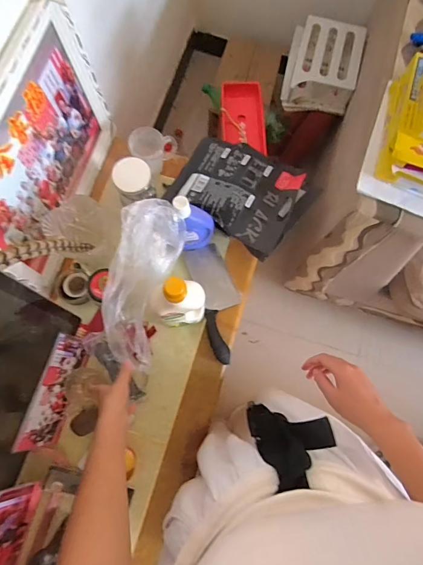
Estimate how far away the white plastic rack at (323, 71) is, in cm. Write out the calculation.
Opposite edges: (332, 19), (313, 110)
Physical size ≈ 29.0 cm
Apparent size = √((332 − 313)² + (110 − 19)²) = 93 px
Focal length ≈ 370 px
Depth = focal length × physical size / apparent size = 370 × 29.0 / 93 = 115.4 cm
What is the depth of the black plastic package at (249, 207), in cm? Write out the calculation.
Opposite edges: (189, 157), (294, 224)
Physical size ≈ 29.6 cm
Apparent size = √((294 − 189)² + (224 − 157)²) = 125 px
Depth = focal length × physical size / apparent size = 370 × 29.6 / 125 = 87.6 cm
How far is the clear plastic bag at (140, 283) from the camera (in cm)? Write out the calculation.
Opposite edges: (159, 198), (121, 363)
Physical size ≈ 32.5 cm
Apparent size = √((159 − 121)² + (363 − 198)²) = 169 px
Depth = focal length × physical size / apparent size = 370 × 32.5 / 169 = 71.2 cm
